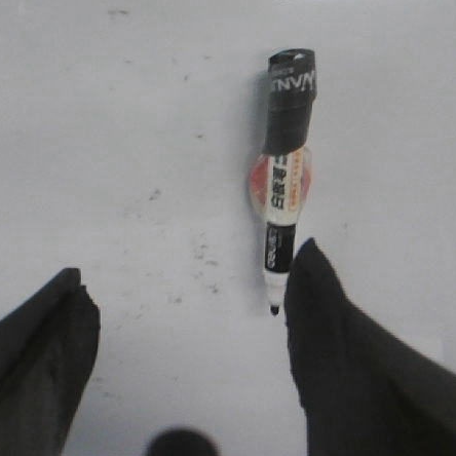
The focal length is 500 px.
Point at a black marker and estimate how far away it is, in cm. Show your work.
Pixel: (285, 181)
Opposite edges: (263, 273), (301, 48)
Size in the image = sqrt((301 - 263)^2 + (273 - 48)^2) = 228 px
Real size ≈ 10.9 cm
Distance = focal length * real size / size in the image = 500 * 10.9 / 228 = 23.9 cm
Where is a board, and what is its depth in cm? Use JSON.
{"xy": [16, 119], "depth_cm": 25.5}
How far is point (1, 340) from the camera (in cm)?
8.3
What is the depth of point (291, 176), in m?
0.227
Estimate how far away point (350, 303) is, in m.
0.096
